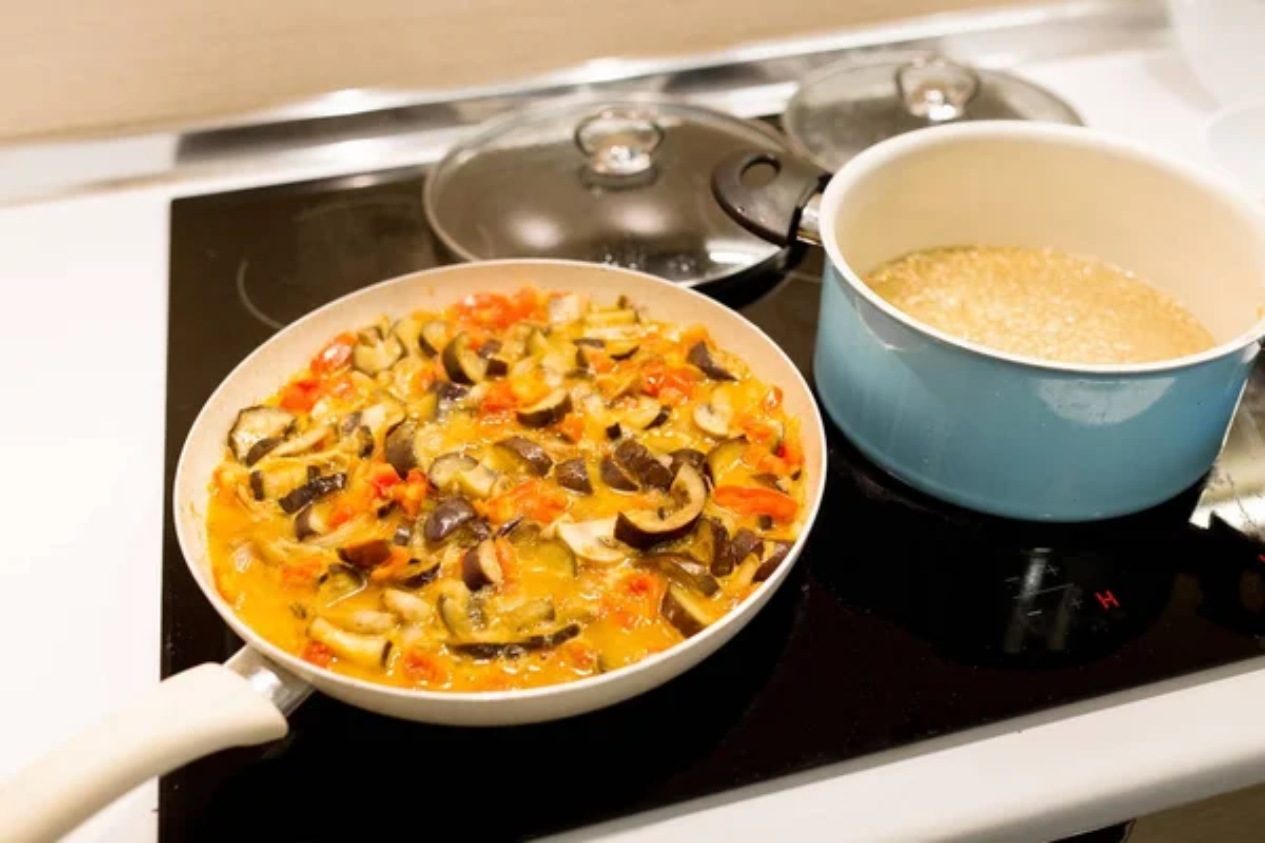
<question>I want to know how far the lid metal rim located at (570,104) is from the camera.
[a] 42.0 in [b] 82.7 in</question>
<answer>a</answer>
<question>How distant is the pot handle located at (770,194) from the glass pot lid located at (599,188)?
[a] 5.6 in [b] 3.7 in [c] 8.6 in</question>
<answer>a</answer>
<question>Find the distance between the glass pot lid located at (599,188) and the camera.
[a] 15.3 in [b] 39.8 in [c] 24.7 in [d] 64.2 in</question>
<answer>b</answer>
